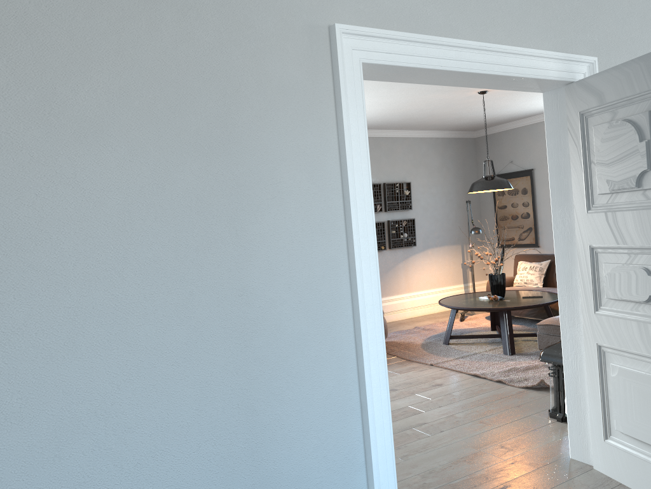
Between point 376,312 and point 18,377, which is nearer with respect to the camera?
point 18,377

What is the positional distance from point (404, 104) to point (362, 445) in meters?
4.83

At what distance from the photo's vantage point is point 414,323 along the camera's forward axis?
7814 millimetres

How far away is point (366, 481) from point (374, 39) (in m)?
1.77

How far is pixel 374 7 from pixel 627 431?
7.66 ft

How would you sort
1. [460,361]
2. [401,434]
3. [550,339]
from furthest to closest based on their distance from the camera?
[460,361]
[550,339]
[401,434]

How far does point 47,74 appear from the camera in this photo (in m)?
1.69

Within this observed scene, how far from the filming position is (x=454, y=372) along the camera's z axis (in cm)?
516

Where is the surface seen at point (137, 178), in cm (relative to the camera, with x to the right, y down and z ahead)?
(-61, -20, 182)

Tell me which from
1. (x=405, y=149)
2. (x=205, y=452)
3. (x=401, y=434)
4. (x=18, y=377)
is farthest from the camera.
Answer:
(x=405, y=149)

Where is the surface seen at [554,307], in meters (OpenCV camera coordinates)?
(2.62, 0.76, 6.44)

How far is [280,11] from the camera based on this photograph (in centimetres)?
209

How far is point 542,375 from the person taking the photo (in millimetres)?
4747

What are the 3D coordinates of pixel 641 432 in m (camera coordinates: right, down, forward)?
(1.51, 0.91, 2.70)

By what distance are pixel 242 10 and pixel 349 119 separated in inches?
22.0

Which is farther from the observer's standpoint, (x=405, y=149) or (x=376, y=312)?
(x=405, y=149)

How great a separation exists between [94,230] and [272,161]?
26.1 inches

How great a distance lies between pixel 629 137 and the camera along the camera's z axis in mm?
2606

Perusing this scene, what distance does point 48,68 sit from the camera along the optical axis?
1692mm

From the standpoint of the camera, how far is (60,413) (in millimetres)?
1687

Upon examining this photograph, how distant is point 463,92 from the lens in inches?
237

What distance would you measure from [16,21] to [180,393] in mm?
1244

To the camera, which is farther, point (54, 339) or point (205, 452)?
point (205, 452)
